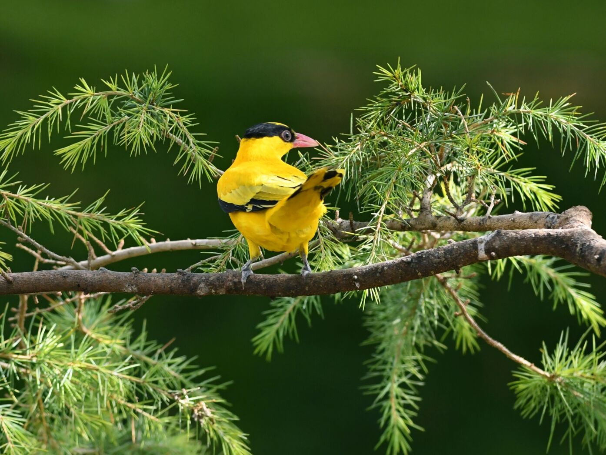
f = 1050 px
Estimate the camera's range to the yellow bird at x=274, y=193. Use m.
0.864
